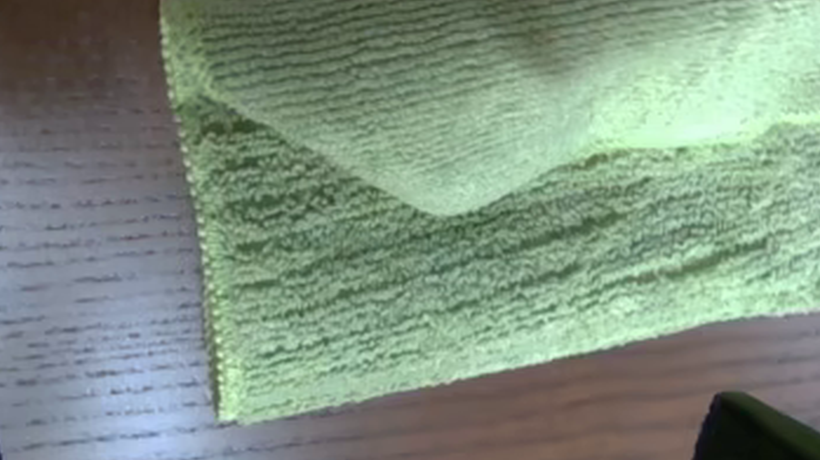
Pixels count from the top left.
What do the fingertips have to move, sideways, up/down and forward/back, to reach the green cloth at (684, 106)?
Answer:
right by 3.2 inches, up by 0.3 inches, forward by 3.5 inches
